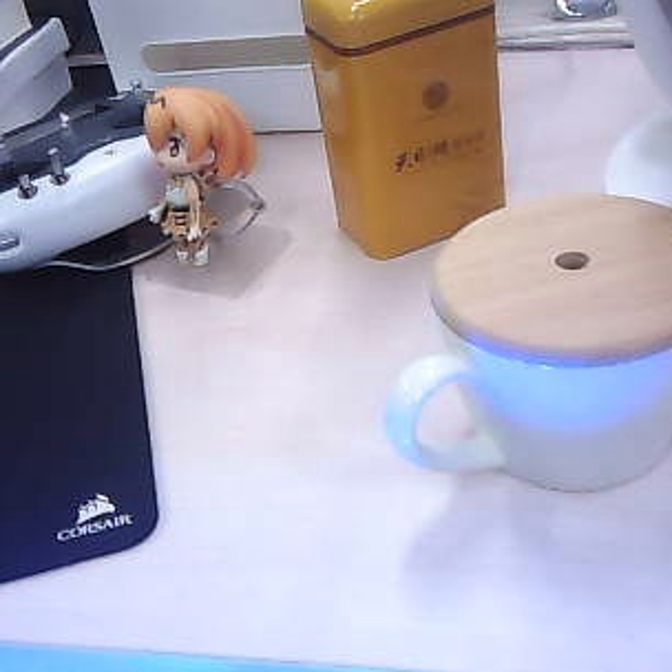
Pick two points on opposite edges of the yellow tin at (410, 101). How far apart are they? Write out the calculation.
Physical span: about 9.2 cm
Endpoints: (320, 117), (499, 87)
Apparent span = sqrt((499 - 320)^2 + (117 - 87)^2) = 181 px
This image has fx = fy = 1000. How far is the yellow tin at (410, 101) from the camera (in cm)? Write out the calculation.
Depth = focal length * physical span / apparent span = 1000 * 9.2 / 181 = 50.8 cm
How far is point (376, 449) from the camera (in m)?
0.42
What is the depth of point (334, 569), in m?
0.37
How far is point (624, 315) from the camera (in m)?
0.33
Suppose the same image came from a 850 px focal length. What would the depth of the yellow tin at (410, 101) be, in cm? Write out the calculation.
Depth = focal length * physical span / apparent span = 850 * 9.2 / 181 = 43.2 cm
